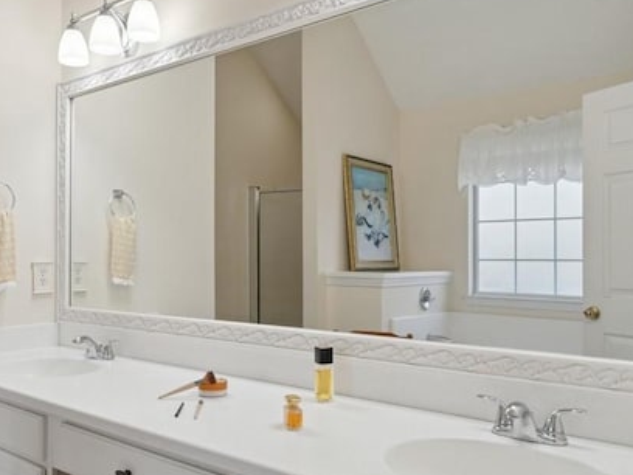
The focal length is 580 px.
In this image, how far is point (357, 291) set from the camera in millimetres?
1695

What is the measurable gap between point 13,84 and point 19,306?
922mm

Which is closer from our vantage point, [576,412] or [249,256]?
[576,412]

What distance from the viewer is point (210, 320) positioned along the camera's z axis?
6.54ft

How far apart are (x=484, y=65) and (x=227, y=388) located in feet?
3.66

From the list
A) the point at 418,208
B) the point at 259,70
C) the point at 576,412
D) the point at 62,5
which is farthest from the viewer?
the point at 62,5

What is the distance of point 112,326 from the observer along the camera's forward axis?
2.28m

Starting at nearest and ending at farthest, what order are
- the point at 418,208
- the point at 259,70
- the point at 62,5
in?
1. the point at 418,208
2. the point at 259,70
3. the point at 62,5

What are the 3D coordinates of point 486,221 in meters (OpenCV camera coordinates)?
(0.43, -0.04, 1.53)

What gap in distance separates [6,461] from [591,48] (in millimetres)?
1944

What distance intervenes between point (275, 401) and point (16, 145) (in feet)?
5.26

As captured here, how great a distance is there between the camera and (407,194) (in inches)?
64.2

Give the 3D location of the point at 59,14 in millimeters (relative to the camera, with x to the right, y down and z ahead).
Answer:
(-1134, -982, 2510)

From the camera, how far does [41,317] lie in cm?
242

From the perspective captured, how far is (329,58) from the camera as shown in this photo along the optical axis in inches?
70.1

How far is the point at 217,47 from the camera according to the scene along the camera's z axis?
2.01m

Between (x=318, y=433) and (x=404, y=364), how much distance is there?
1.18 ft

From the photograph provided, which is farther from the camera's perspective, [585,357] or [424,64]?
[424,64]

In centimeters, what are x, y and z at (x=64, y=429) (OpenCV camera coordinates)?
(-70, 53, 153)

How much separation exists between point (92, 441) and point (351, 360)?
73 cm

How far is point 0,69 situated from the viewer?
228cm

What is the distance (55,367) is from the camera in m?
2.17

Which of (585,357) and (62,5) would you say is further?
(62,5)
